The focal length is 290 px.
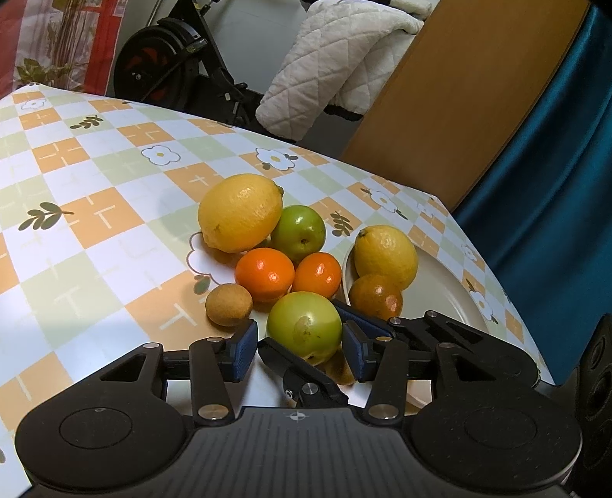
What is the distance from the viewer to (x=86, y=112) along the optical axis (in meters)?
0.263

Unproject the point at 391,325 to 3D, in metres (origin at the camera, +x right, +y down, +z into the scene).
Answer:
(0.052, 0.046, 0.166)

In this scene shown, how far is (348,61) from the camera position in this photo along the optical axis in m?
0.633

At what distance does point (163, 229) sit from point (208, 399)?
0.175 meters

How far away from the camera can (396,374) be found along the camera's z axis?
3.06 inches

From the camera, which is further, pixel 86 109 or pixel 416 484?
pixel 86 109

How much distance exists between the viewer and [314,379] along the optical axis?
121mm

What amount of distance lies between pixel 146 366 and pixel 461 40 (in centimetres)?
72.0

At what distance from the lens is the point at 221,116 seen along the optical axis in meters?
0.959

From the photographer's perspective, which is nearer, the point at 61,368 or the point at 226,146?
the point at 61,368

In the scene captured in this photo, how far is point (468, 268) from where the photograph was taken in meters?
0.430

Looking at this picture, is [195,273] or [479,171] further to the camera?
[479,171]

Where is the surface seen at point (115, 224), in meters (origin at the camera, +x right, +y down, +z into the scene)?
(-0.145, -0.020, 0.185)

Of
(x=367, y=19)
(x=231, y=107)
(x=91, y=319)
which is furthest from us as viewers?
(x=231, y=107)

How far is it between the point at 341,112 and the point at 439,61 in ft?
1.161

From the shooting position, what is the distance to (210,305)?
0.165 m

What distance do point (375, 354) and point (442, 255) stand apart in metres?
0.359

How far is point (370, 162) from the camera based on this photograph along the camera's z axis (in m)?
0.662

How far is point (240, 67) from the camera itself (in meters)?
1.105

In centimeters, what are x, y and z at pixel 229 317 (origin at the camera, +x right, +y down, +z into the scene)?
(-4.6, 4.1, 16.5)

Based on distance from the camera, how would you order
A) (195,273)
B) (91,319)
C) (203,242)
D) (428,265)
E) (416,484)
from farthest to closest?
1. (428,265)
2. (203,242)
3. (195,273)
4. (91,319)
5. (416,484)

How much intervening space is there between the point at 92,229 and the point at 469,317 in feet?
1.240

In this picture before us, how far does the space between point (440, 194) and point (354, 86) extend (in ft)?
1.238
